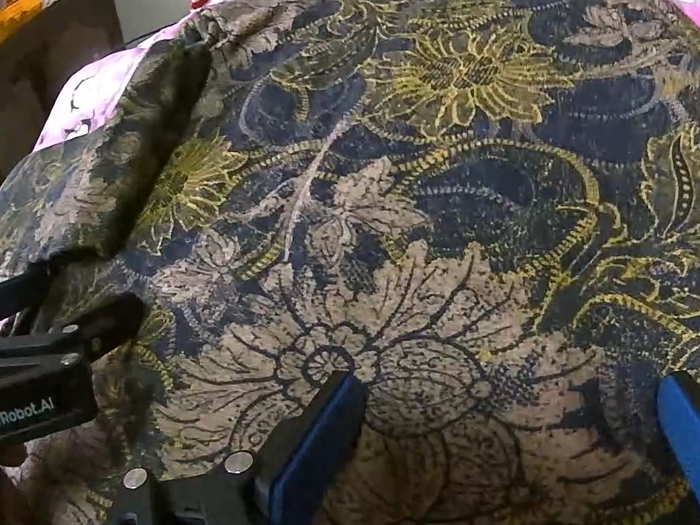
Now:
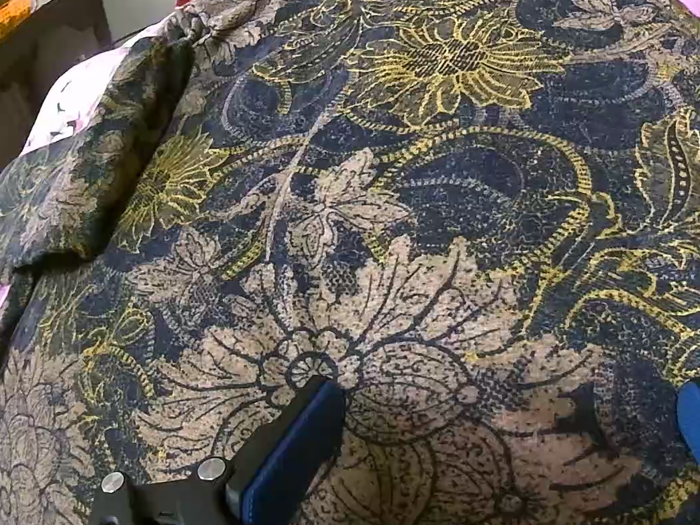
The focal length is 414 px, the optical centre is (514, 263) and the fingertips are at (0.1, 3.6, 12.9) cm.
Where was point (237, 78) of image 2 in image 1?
[255, 83]
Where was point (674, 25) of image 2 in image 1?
[680, 41]
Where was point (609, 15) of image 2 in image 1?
[618, 30]
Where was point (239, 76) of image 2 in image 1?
[256, 81]
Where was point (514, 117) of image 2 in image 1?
[526, 130]
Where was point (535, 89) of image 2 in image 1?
[546, 104]
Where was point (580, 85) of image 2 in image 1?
[589, 100]
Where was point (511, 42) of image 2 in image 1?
[524, 57]
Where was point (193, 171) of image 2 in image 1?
[212, 173]
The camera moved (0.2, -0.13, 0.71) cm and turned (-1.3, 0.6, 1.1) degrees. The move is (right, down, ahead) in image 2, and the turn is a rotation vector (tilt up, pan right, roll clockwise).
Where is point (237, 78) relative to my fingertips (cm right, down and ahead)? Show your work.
Match in image 1: (255, 83)
Lens distortion: too large to triangulate
Depth: about 17.8 cm
Right of the camera: about -15.6 cm
Down from the camera: about -10.5 cm
From the fingertips = (right, down, depth) - fingertips = (-15.6, -10.5, 17.8) - (0.1, 3.6, 12.9) = (-15.7, -14.1, 4.9) cm
Between the fingers? no
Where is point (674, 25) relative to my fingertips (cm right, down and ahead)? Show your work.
Match in image 1: (680, 41)
Lens distortion: too large to triangulate
Depth: about 18.2 cm
Right of the camera: about 8.5 cm
Down from the camera: about -12.7 cm
From the fingertips = (right, down, depth) - fingertips = (8.5, -12.7, 18.2) - (0.1, 3.6, 12.9) = (8.4, -16.3, 5.3) cm
Between the fingers? no
